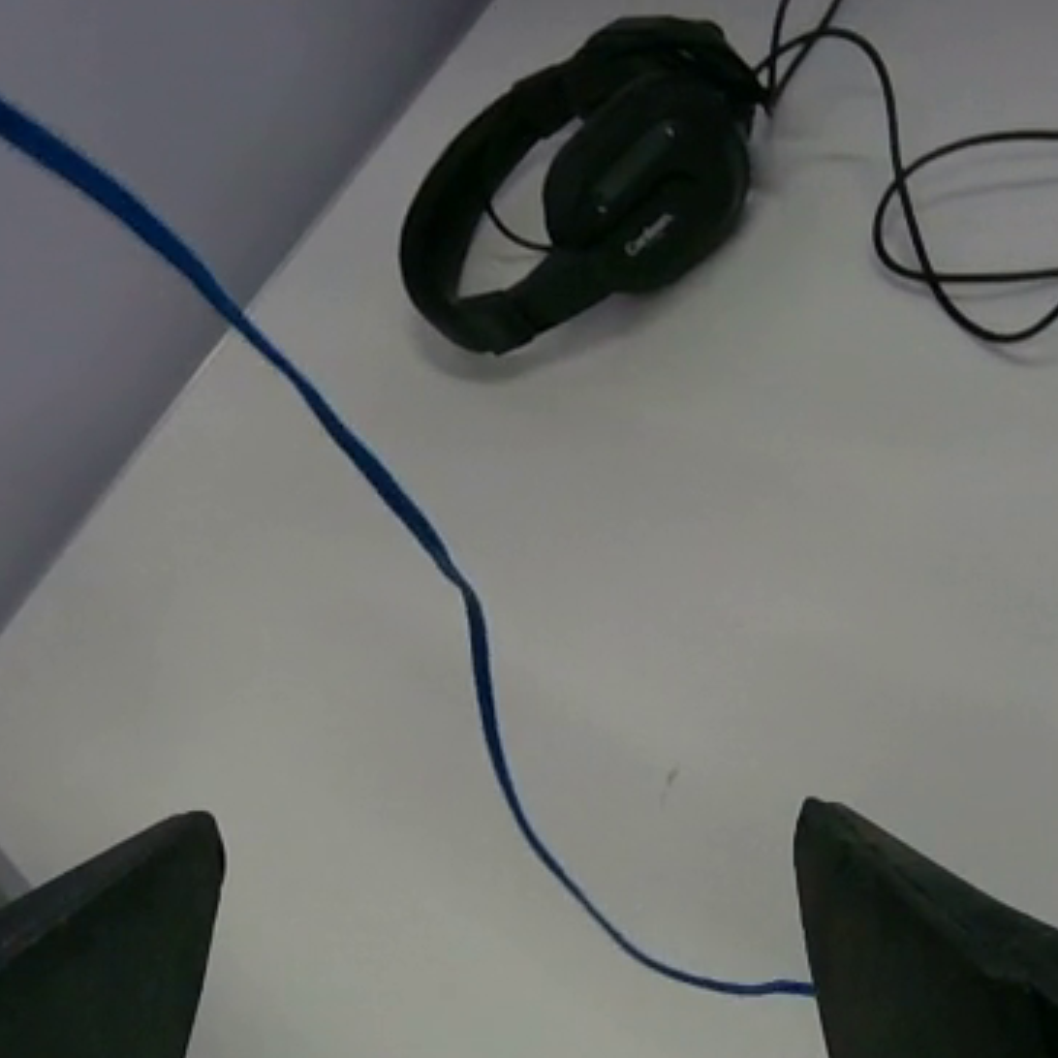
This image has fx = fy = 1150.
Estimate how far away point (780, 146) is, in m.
0.510
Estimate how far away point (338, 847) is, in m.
0.447
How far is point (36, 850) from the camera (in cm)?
54.0
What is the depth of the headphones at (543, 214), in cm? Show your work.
Physical span ≈ 17.8 cm
Edges: (414, 298), (756, 78)
Apparent span = √((756 − 414)² + (298 − 78)²) = 407 px
Distance from the camera = focal length × physical span ÷ apparent span = 1150 × 17.8 ÷ 407 = 50.3 cm
